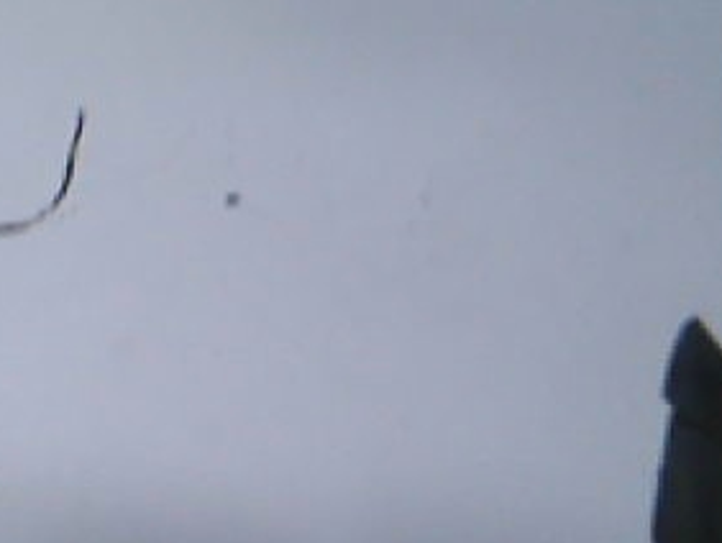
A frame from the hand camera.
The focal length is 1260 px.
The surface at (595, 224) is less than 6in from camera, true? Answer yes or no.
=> No
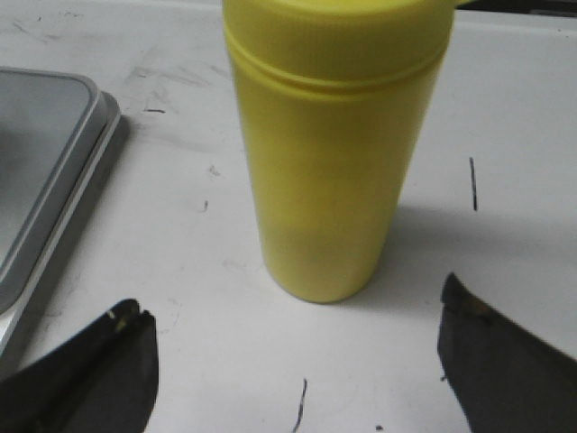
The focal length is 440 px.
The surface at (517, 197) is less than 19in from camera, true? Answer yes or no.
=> Yes
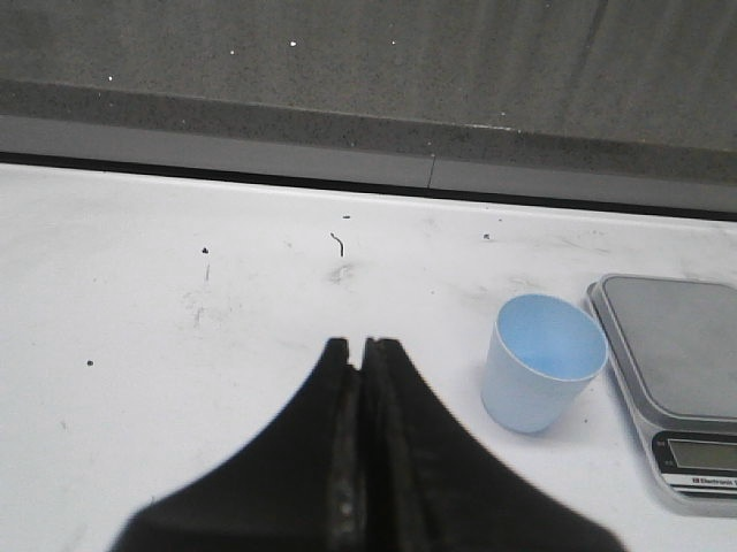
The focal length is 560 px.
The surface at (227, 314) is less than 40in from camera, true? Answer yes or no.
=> Yes
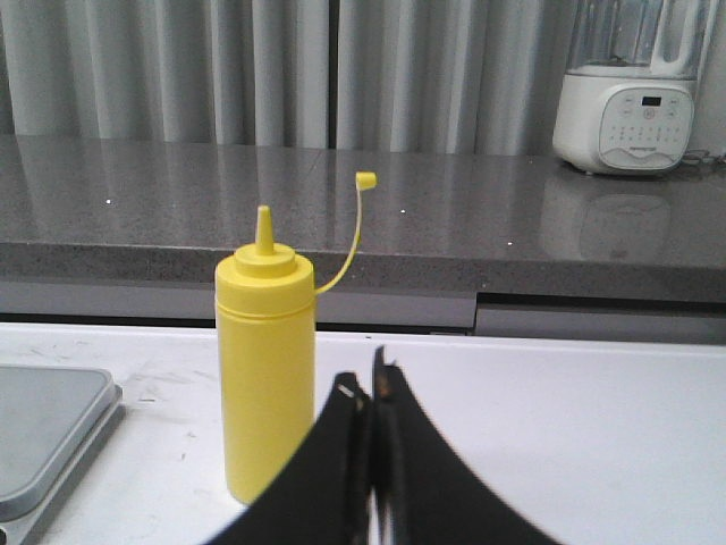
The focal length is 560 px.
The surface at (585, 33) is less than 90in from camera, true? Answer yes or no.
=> Yes
